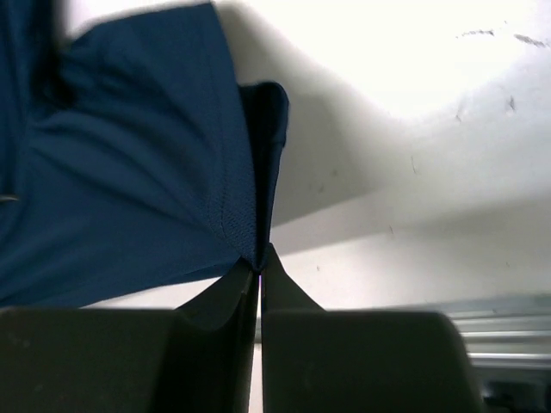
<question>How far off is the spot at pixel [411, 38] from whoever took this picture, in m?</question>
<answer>The spot at pixel [411, 38] sits 0.16 m from the camera.</answer>
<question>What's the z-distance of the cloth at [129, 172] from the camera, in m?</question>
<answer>Looking through the camera, the cloth at [129, 172] is about 0.27 m away.</answer>
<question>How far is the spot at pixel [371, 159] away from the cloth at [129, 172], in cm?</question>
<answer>Straight-line distance, the spot at pixel [371, 159] to the cloth at [129, 172]: 19 cm.</answer>
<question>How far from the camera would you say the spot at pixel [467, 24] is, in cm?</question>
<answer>The spot at pixel [467, 24] sits 15 cm from the camera.</answer>
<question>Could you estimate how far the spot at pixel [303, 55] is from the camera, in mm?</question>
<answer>In this image, the depth of the spot at pixel [303, 55] is roughly 195 mm.</answer>
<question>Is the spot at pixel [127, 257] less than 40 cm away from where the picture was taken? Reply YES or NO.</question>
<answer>YES.</answer>
